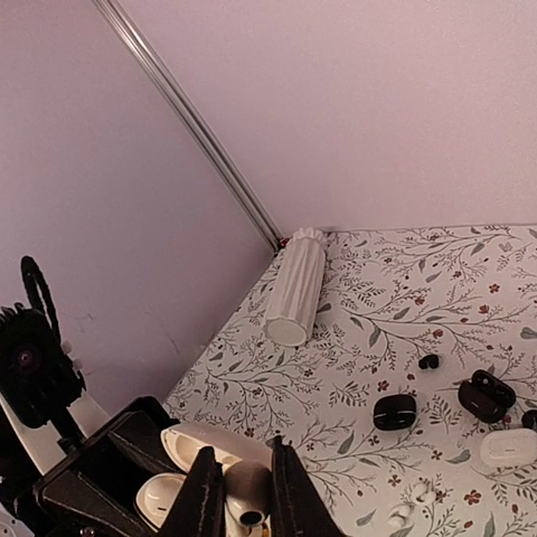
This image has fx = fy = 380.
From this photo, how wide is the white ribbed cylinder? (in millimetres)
77

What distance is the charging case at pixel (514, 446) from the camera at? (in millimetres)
281

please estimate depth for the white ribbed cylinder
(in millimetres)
626

